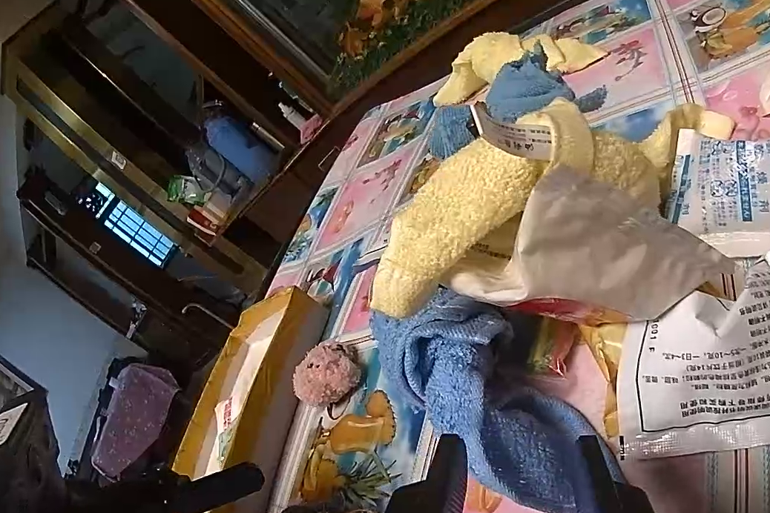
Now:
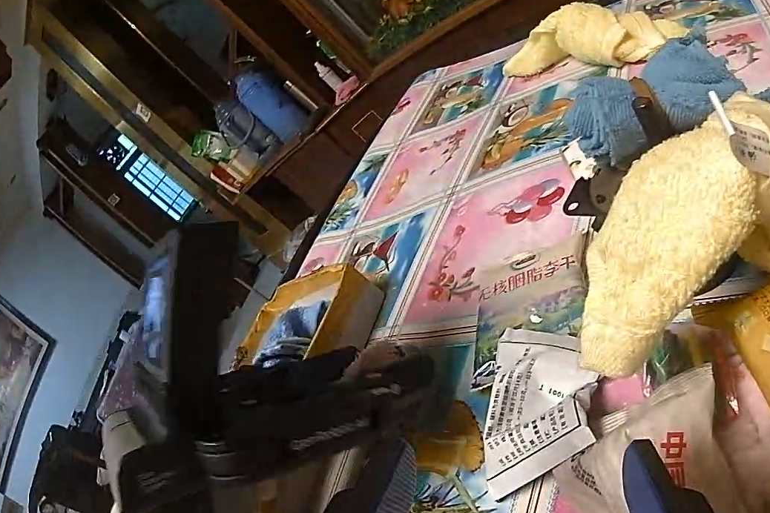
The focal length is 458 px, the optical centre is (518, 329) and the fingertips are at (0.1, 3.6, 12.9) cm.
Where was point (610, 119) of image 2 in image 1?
[453, 140]
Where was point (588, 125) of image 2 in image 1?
[441, 148]
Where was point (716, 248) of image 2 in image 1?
[488, 216]
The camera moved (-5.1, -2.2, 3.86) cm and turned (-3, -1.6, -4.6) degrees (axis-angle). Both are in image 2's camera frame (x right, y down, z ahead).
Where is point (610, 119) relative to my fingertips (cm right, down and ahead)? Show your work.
In image 1: (453, 140)
Lens distortion: too large to triangulate
Depth ≈ 15.5 cm
Right of the camera ≈ 3.4 cm
Down from the camera ≈ -7.8 cm
Offset = (right, down, depth) − fingertips = (3.4, -7.8, 15.5) − (0.1, 3.6, 12.9) = (3.3, -11.4, 2.6) cm
Between the fingers? no
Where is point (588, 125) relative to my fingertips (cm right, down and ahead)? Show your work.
In image 1: (441, 148)
Lens distortion: too large to triangulate
Depth ≈ 16.4 cm
Right of the camera ≈ 2.7 cm
Down from the camera ≈ -7.9 cm
Offset = (right, down, depth) − fingertips = (2.7, -7.9, 16.4) − (0.1, 3.6, 12.9) = (2.6, -11.5, 3.5) cm
Between the fingers? no
